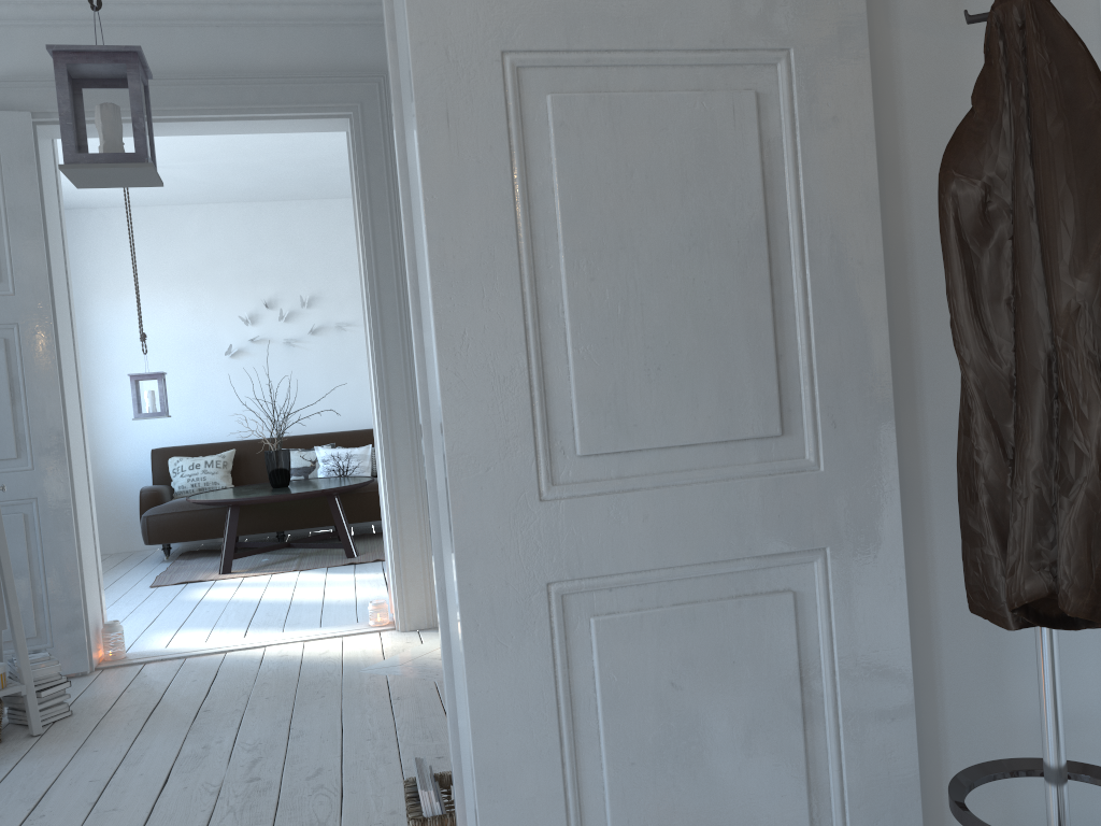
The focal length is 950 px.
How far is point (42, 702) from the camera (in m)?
3.44
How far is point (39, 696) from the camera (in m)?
3.44
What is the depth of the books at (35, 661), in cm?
343.9
